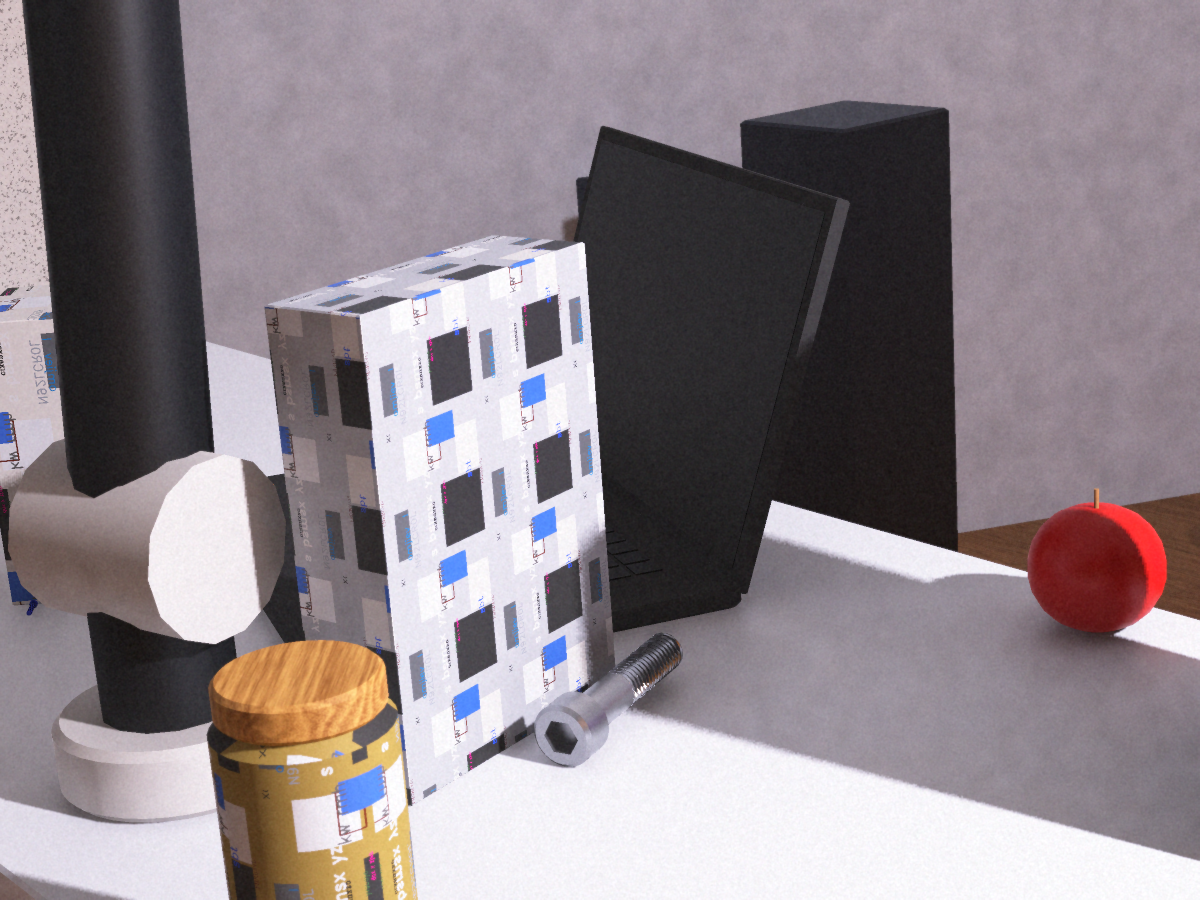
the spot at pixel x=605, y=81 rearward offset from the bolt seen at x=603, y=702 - 2.39 m
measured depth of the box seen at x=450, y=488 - 0.93 m
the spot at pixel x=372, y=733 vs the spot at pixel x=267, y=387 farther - the spot at pixel x=267, y=387
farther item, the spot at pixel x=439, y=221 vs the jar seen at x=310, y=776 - the spot at pixel x=439, y=221
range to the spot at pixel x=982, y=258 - 3.64 m
